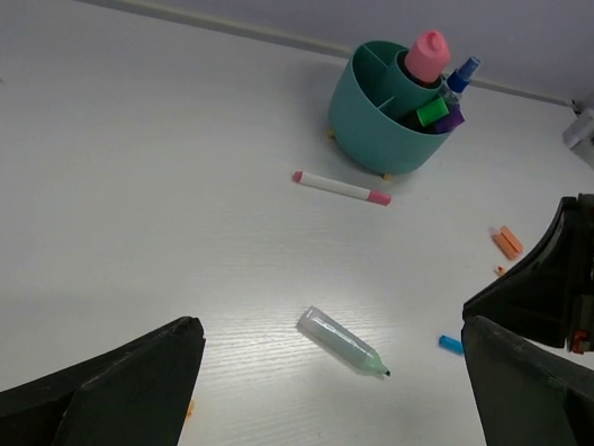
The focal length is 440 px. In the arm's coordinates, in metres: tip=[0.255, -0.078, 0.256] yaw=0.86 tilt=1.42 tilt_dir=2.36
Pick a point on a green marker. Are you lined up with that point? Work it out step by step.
Green marker: at (316, 326)
Where the gripper would land if it went straight down: (219, 439)
Offset right in the picture ≈ 0.075 m
Offset up in the picture ≈ 0.106 m
Picture right, in the arm's axes = (cos(yaw), sin(yaw)) = (cos(0.86), sin(0.86)) = (0.652, 0.758)
Picture up, in the arm's axes = (-sin(yaw), cos(yaw)) = (-0.758, 0.652)
Move = offset right × picture right + offset up × picture up = 0.075 × (0.652, 0.758) + 0.106 × (-0.758, 0.652) = (-0.031, 0.126) m
Goal = tip + move = (0.255, -0.078) + (-0.031, 0.126) = (0.224, 0.048) m
Distance to move = √((-0.031)² + 0.126²) = 0.130 m
Lined up (within 0.02 m)? 0.130 ≥ 0.02, so no
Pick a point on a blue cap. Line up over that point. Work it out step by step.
Blue cap: at (459, 79)
Where the gripper would land if it went straight down: (219, 439)
Offset right in the picture ≈ 0.191 m
Offset up in the picture ≈ 0.374 m
Picture right, in the arm's axes = (cos(yaw), sin(yaw)) = (cos(0.86), sin(0.86)) = (0.652, 0.758)
Picture up, in the arm's axes = (-sin(yaw), cos(yaw)) = (-0.758, 0.652)
Move = offset right × picture right + offset up × picture up = 0.191 × (0.652, 0.758) + 0.374 × (-0.758, 0.652) = (-0.159, 0.389) m
Goal = tip + move = (0.255, -0.078) + (-0.159, 0.389) = (0.096, 0.311) m
Distance to move = √((-0.159)² + 0.389²) = 0.420 m
Lined up to begin with (within 0.02 m)? 0.420 ≥ 0.02, so no
